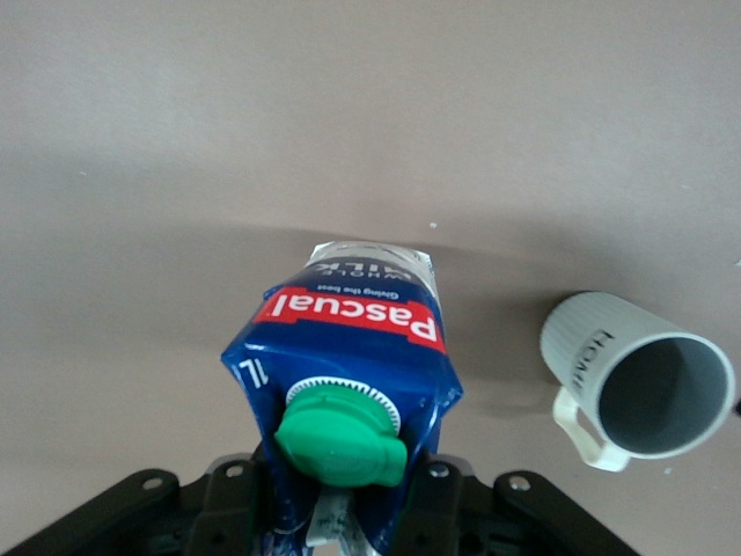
For my lab report, what is the width of the ridged round green cap in mm? No need to be exact.
=> 34 millimetres
Looking at this photo, what's the depth of the ridged round green cap in mm? No need to be exact.
=> 114 millimetres
